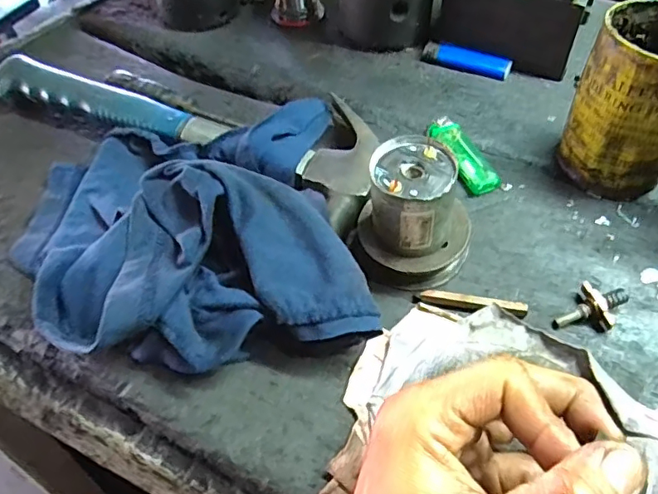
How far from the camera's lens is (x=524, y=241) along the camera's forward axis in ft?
1.183

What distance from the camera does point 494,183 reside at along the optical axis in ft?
1.265

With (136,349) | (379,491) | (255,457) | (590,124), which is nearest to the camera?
(379,491)

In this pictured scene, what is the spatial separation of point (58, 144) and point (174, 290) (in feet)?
0.746

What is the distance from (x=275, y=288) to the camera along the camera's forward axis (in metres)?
0.299

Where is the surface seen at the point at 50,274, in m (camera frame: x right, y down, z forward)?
(-0.157, 0.015, 0.322)

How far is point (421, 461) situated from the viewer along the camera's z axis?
0.201 metres

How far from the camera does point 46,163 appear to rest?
1.427 feet

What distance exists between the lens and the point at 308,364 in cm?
32.3

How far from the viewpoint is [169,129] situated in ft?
1.394

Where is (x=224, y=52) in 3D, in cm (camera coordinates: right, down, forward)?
(-10.0, -18.8, 52.2)

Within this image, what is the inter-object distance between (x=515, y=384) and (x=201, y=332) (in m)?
0.174

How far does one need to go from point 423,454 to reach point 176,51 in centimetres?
47.1

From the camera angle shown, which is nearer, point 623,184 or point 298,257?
point 298,257

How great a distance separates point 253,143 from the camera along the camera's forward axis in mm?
394

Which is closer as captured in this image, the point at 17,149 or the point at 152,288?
the point at 152,288

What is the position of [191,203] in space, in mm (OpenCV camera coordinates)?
(-80, -26, 323)

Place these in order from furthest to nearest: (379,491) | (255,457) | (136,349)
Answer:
(136,349), (255,457), (379,491)

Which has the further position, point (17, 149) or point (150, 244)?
point (17, 149)

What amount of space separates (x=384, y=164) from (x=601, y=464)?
192 millimetres

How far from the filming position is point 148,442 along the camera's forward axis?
32.2 cm

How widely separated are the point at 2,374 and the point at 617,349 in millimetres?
373

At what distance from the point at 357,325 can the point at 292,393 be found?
5.5cm
